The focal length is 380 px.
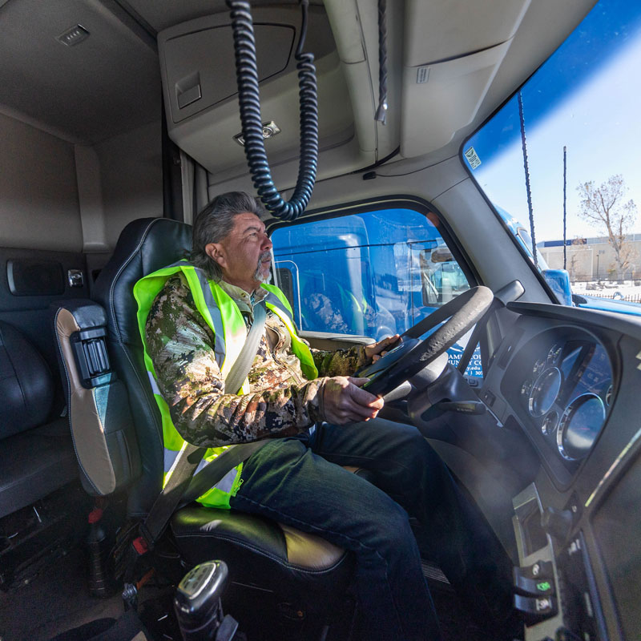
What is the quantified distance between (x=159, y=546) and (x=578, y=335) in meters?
1.47

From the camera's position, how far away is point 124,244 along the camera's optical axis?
1.40 m

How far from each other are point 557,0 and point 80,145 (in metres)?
2.87

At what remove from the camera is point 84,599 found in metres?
1.64

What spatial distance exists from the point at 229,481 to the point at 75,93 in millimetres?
2319

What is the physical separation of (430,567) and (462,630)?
20cm

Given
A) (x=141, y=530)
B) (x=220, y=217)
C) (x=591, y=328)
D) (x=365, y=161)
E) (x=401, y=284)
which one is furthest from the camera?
(x=401, y=284)

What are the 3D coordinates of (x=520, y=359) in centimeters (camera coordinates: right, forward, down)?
(73, 137, 14)

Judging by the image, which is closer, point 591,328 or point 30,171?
point 591,328

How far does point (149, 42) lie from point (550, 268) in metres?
2.12

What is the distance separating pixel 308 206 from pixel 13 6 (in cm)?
146

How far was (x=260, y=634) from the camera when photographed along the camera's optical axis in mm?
1144

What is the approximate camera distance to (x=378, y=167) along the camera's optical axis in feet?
6.38

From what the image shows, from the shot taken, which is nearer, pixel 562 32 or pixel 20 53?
pixel 562 32

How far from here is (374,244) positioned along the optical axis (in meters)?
2.30

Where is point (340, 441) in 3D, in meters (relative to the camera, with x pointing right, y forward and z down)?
(0.08, 1.53, 0.49)

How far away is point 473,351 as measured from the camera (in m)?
1.80

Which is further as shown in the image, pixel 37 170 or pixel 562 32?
pixel 37 170

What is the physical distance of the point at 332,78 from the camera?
5.19 ft

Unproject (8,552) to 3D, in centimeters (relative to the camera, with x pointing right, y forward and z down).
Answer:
(-135, 163, 100)

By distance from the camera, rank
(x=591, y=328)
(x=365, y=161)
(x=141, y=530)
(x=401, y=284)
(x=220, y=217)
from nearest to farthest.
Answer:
(x=591, y=328) < (x=141, y=530) < (x=220, y=217) < (x=365, y=161) < (x=401, y=284)

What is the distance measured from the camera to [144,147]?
2551 mm

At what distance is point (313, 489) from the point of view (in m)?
1.10
